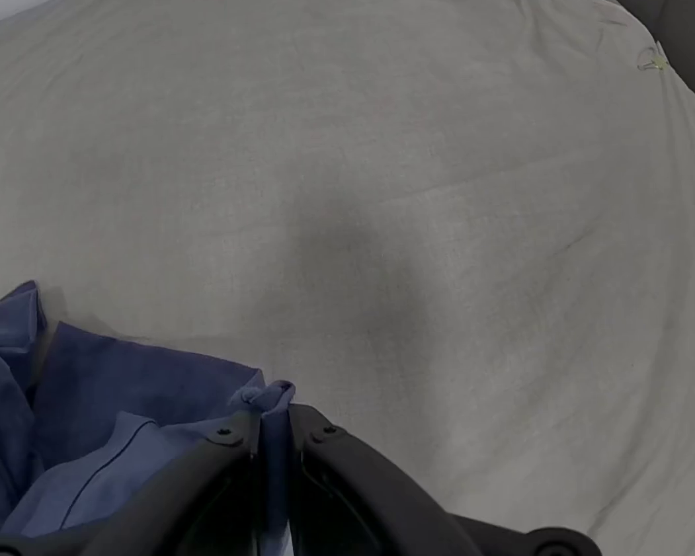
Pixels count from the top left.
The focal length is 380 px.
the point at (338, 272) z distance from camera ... 219 mm.
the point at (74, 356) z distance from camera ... 177 mm.
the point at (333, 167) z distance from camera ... 250 mm.
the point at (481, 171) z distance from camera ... 256 mm.
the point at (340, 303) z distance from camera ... 212 mm.
